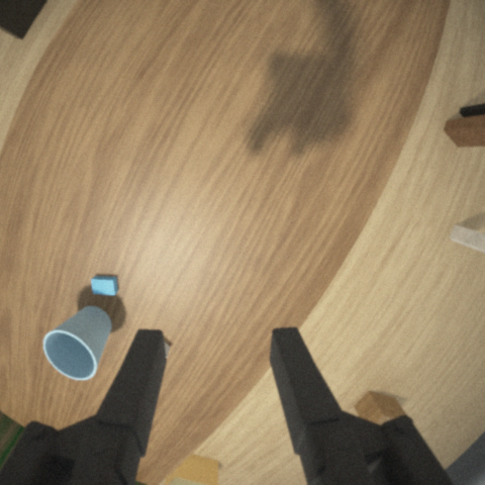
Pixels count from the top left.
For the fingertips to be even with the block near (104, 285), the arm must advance nine inches.
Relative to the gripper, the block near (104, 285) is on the left.
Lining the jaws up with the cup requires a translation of eight inches to the left and seven inches down.
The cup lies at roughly thirteen inches from the camera.
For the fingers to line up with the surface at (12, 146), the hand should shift twelve inches to the left.
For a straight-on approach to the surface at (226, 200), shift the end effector one inch to the right and one inch up.
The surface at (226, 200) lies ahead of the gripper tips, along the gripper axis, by ten inches.
